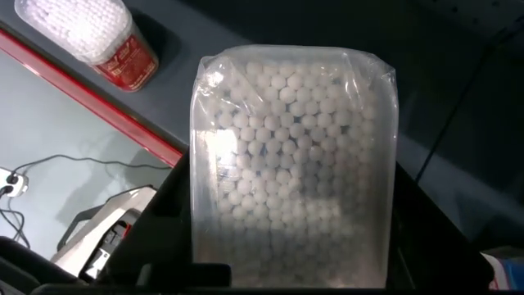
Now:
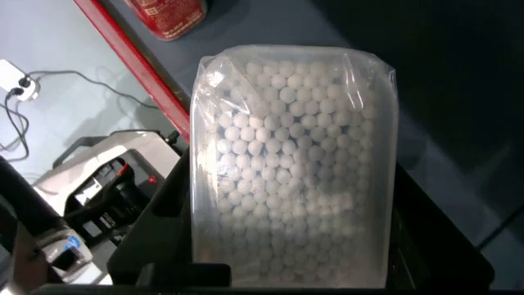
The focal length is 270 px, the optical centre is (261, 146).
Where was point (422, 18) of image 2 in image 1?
[321, 21]
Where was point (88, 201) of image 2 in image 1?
[99, 272]
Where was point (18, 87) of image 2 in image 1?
[7, 185]
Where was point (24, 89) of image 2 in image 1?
[13, 186]
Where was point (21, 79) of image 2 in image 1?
[8, 176]
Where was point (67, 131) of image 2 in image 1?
[63, 213]
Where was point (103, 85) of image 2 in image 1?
[88, 159]
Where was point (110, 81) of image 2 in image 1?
[93, 152]
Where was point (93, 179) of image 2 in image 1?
[100, 249]
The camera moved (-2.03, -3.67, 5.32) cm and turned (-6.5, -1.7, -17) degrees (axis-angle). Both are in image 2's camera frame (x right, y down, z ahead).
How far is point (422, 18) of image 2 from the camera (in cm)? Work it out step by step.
Same point in image 1: (321, 21)
Lens distortion: small
Without the rotation = (321, 21) rotated by (6.5, 1.7, 17) degrees = (374, 7)
Parallax in x = 374 - 422 = -48 px
Pixels from centre = 374 - 261 = 113 px
Depth = (focal length · move right - pixels from centre · move ahead) / parallax = (270 · (-2.03) - 113 · 5.32) / (-48) = (-548.1 - 601.16) / (-48) = -1149.26 / (-48) = 23.9 cm
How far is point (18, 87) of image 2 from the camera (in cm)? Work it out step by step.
Same point in image 1: (7, 185)
Lens distortion: small
Without the rotation = (7, 185) rotated by (6.5, 1.7, 17) degrees = (24, 81)
Parallax in x = 24 - 18 = 6 px, too small to triangulate
Depth by eye ≈ 113.2 cm
